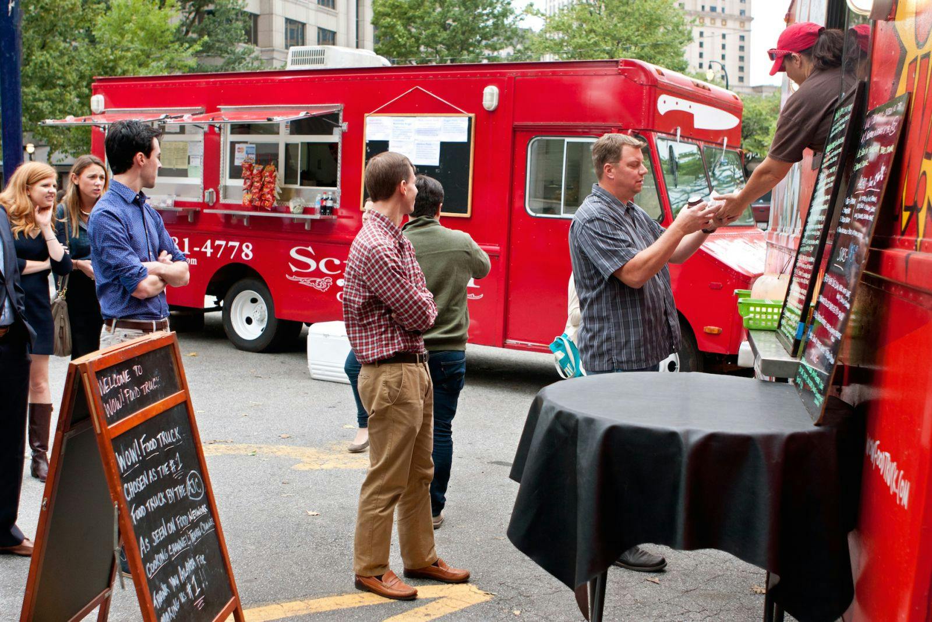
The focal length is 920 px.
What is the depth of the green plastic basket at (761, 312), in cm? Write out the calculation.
Edge pixels: (737, 305), (782, 305)
Real size: about 19.6 cm
Size in the image = 782 - 737 = 45 px
Distance from the camera = focal length * real size / size in the image = 920 * 19.6 / 45 = 400.7 cm
